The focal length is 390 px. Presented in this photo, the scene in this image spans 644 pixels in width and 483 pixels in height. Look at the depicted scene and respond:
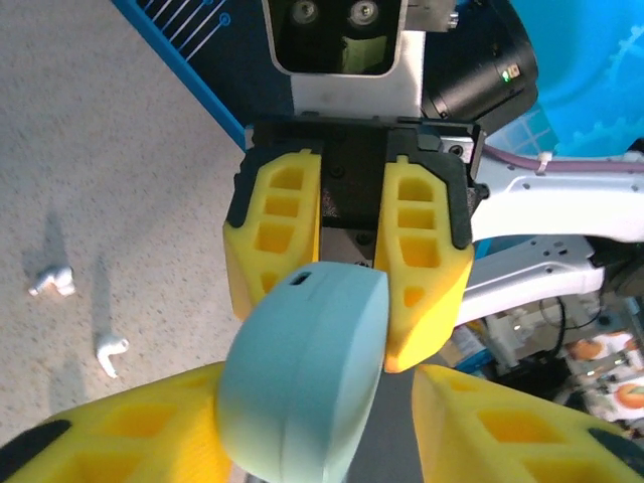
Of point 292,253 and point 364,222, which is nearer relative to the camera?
point 292,253

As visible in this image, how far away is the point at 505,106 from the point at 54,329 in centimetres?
34.0

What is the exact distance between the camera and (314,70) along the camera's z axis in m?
0.138

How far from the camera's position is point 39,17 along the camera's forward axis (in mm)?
424

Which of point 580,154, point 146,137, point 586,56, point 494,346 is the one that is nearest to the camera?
point 146,137

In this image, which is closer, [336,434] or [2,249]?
[336,434]

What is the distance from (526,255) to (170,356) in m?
0.362

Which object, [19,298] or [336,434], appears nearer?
[336,434]

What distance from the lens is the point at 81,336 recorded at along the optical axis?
300 mm

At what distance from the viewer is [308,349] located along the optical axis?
0.069 meters

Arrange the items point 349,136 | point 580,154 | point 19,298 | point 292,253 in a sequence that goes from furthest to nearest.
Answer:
point 580,154
point 19,298
point 349,136
point 292,253

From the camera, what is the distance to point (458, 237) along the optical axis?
111mm

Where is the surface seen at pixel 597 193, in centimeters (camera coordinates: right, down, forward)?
(20.6, -3.5, 29.0)

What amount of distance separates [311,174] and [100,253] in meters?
0.295

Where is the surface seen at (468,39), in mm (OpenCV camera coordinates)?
(73, -100, 193)

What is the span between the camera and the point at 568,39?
0.565 metres

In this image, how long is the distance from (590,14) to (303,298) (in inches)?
26.93

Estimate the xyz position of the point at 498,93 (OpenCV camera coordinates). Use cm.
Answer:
(9.3, -7.8, 20.5)

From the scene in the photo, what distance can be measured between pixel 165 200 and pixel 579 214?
0.403 m

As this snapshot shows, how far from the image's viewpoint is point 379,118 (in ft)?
0.516

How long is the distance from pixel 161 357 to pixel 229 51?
49.9cm

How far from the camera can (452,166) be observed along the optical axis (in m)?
0.130

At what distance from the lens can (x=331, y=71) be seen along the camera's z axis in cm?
13.8
